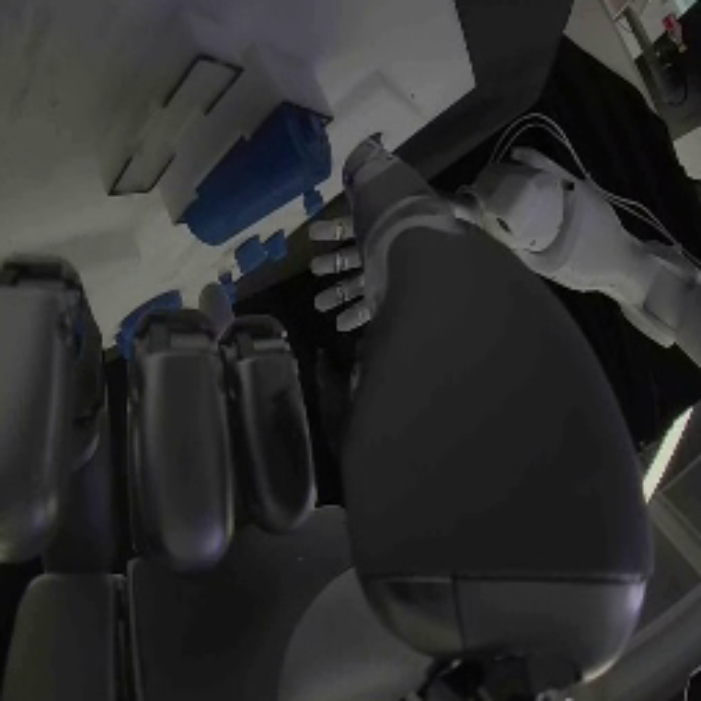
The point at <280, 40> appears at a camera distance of 10.1 cm.
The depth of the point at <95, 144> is 8.8 cm.
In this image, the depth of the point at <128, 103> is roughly 8.4 cm.
